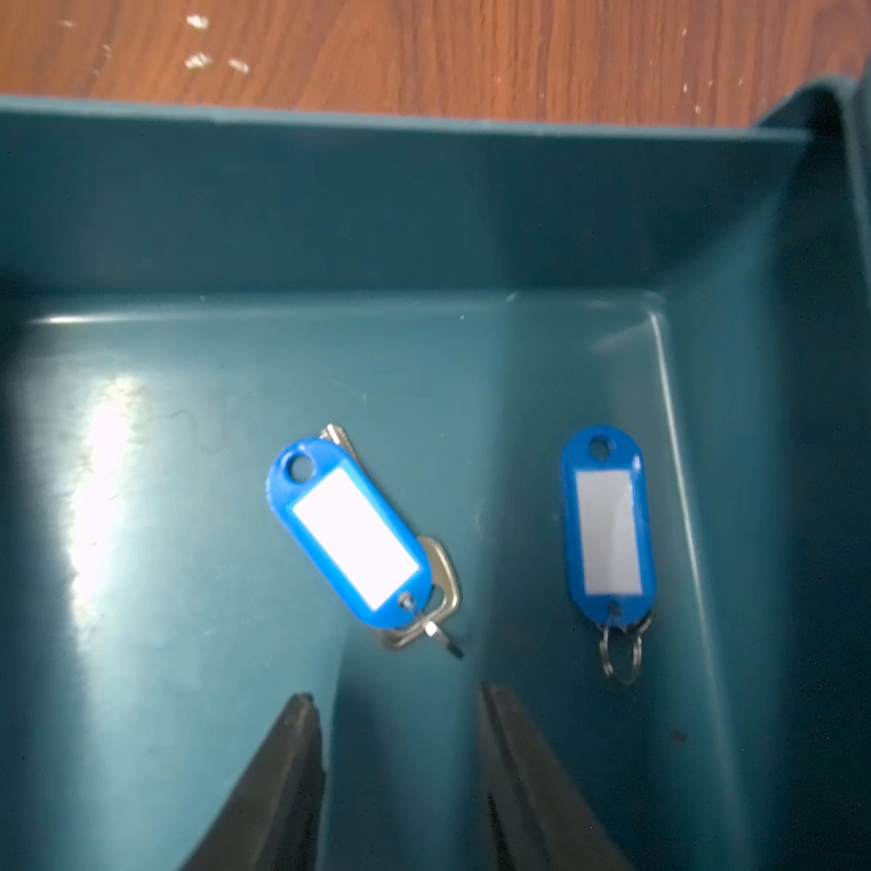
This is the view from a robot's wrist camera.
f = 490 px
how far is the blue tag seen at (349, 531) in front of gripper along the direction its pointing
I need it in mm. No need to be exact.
About 29 mm
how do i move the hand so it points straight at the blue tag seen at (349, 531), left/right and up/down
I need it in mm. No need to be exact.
Left 5 mm, up 20 mm
